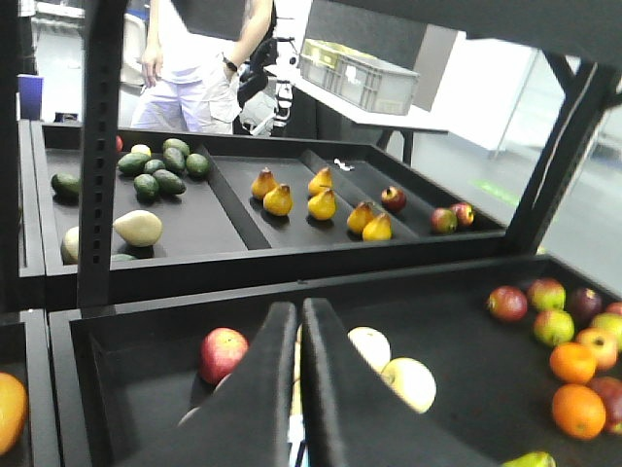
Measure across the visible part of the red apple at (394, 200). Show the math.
True size ≈ 7.5 cm
Opposite edges: (384, 190), (402, 208)
Apparent size = sqrt((402 - 384)^2 + (208 - 190)^2) = 25 px
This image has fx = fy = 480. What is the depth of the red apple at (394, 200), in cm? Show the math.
Depth = focal length * true size / apparent size = 480 * 7.5 / 25 = 144.0 cm
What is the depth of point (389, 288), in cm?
99.8
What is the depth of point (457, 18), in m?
0.307
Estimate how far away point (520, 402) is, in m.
0.834
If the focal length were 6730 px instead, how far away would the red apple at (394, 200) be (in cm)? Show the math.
Depth = focal length * true size / apparent size = 6730 * 7.5 / 25 = 2019.0 cm
